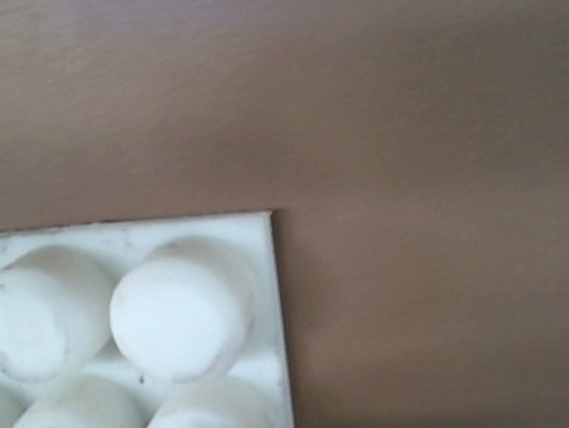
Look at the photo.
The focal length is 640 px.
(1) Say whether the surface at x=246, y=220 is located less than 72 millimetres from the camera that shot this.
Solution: Nope.
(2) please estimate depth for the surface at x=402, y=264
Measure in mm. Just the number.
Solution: 133
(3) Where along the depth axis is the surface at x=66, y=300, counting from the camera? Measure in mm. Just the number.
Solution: 122
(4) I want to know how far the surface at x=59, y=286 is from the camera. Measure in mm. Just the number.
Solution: 122
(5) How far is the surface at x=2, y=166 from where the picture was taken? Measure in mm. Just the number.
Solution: 138
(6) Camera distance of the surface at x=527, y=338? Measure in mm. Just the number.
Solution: 133
